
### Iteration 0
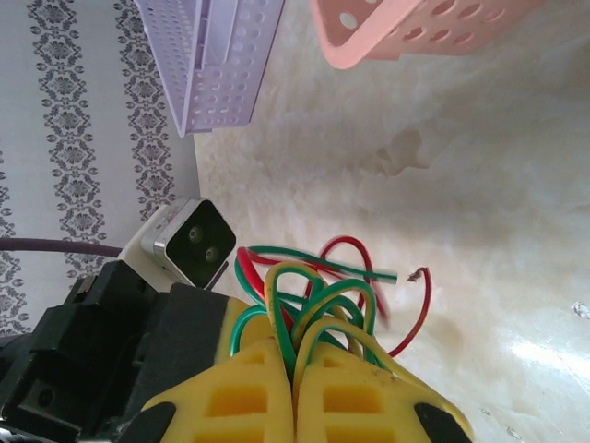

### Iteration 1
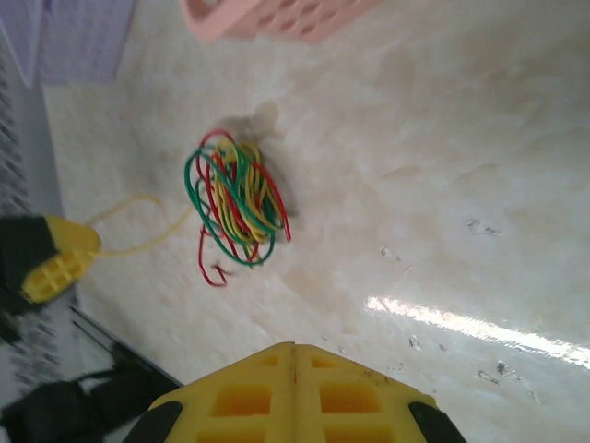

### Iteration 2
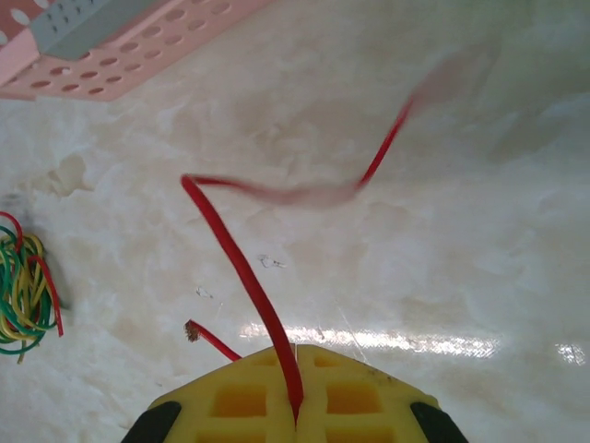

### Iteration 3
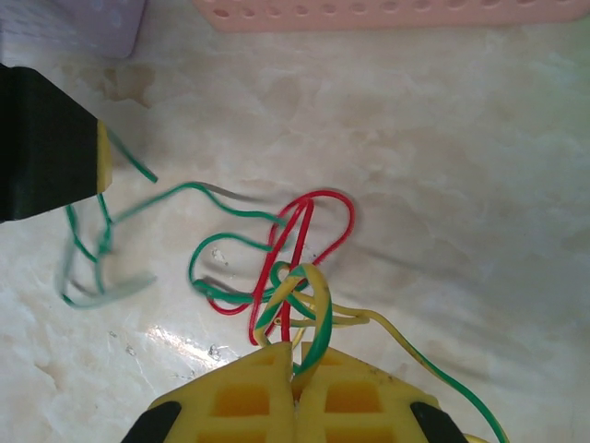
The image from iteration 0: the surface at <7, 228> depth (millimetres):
595
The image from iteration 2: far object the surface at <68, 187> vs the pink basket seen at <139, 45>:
surface at <68, 187>
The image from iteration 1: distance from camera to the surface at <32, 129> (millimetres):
628
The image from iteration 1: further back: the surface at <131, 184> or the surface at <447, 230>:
surface at <131, 184>
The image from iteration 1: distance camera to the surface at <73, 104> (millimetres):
505
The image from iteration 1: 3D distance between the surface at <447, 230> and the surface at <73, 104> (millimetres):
533
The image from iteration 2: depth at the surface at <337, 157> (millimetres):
180
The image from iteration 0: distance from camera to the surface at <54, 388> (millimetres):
129
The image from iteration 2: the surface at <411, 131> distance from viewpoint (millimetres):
165
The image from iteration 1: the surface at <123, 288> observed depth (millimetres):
495
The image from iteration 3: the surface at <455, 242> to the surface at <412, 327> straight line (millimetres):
47
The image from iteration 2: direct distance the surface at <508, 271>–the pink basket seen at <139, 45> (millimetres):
197
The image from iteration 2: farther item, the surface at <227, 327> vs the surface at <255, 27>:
surface at <227, 327>
